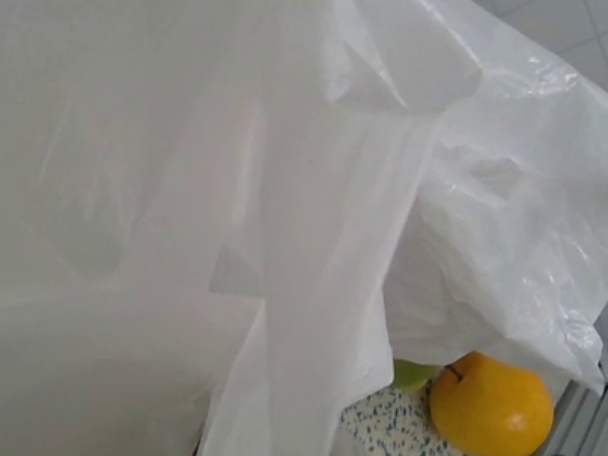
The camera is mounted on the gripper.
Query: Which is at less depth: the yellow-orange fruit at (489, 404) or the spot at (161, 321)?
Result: spot at (161, 321)
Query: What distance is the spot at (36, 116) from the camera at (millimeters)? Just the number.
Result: 259
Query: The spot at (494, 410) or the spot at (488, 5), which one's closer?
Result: spot at (494, 410)
